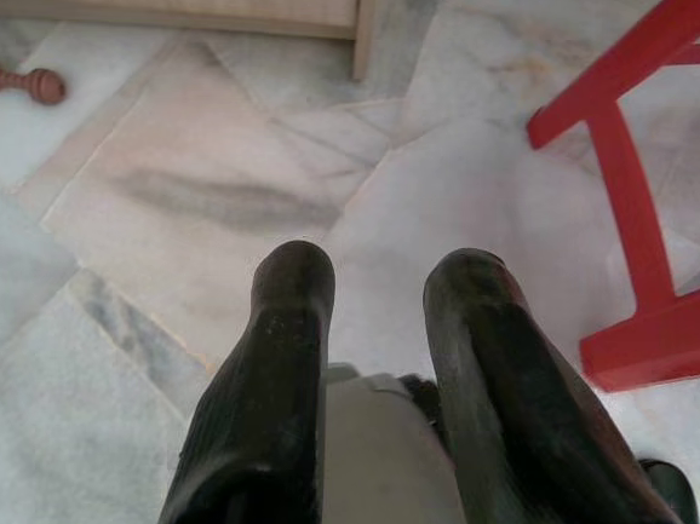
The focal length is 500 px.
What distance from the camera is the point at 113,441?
19.57 inches

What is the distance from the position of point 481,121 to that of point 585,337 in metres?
0.285

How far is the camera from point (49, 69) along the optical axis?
0.569 metres

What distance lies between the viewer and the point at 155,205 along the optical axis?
22.21 inches

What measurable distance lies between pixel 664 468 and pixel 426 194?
376mm

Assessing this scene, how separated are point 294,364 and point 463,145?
22.99 inches

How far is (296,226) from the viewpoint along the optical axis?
0.567 metres

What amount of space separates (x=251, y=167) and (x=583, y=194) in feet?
1.319

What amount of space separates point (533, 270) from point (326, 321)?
53.5 centimetres

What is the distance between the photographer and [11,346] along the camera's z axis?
51.5 centimetres

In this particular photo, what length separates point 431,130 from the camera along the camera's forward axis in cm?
60.9

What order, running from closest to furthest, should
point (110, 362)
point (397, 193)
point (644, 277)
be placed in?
1. point (644, 277)
2. point (110, 362)
3. point (397, 193)

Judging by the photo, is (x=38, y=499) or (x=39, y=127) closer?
(x=38, y=499)

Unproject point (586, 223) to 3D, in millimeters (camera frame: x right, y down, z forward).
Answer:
(283, -46, 591)

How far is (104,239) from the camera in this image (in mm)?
551

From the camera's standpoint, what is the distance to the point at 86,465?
0.490 m

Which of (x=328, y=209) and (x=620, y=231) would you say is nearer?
(x=620, y=231)

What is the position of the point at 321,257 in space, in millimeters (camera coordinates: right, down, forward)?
(-6, -1, 99)

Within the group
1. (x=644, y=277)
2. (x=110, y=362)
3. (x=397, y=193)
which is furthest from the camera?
(x=397, y=193)

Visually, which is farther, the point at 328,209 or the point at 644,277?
the point at 328,209

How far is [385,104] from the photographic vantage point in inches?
24.16

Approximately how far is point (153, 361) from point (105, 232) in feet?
0.515

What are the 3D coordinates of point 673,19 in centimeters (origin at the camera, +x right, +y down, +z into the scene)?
(26.1, -19.6, 39.6)
